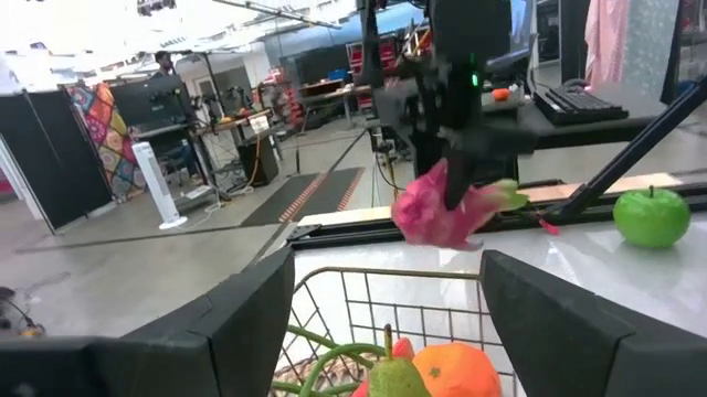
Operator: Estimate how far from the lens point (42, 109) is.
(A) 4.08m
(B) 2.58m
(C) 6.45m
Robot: A
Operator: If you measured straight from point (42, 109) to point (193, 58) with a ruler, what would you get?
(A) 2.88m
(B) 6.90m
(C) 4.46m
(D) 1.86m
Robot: D
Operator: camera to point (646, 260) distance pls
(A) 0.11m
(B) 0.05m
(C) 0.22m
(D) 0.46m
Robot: D
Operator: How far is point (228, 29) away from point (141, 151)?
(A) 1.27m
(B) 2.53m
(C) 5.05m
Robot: B
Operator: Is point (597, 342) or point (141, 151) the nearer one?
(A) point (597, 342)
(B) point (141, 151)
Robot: A
